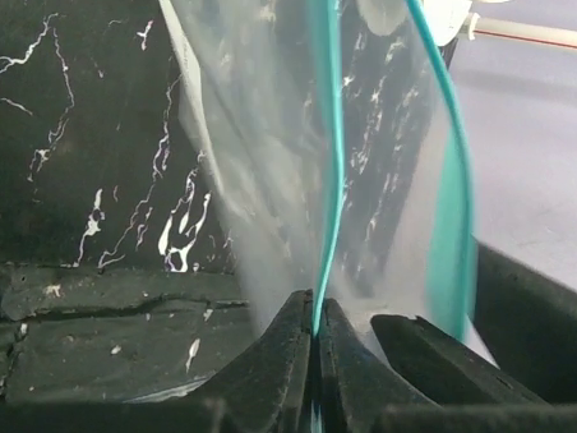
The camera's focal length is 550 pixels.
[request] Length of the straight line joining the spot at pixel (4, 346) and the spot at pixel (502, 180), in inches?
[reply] roughly 28.7 in
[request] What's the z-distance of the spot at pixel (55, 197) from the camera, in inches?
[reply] I'd say 11.2 in.
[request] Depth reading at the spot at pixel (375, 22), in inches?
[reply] Maybe 21.6 in.
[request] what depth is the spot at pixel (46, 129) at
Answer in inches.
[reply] Approximately 10.6 in.
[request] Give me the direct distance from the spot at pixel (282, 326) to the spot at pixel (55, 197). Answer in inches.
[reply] 8.2 in or so.
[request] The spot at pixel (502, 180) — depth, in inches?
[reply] Approximately 32.6 in.
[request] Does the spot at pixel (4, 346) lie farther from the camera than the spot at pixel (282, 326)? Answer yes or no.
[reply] Yes
